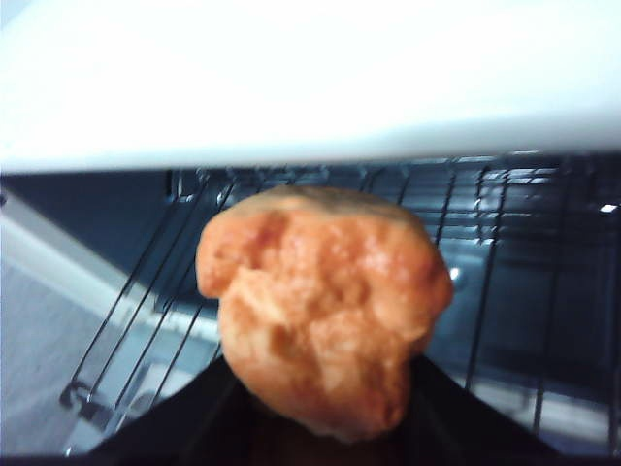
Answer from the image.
Comparing the surface at (169, 265) and the surface at (360, 320), the more distant object is the surface at (169, 265).
From the look of it, the surface at (369, 52) is eight centimetres from the camera.
Of the surface at (365, 112) and the surface at (555, 404), the one nearer the lens is the surface at (365, 112).
The real-world distance between the surface at (555, 404) and the surface at (305, 408) is approximately eighteen centimetres.
Going straight from the surface at (419, 339) to the surface at (365, 112) covers four centimetres.
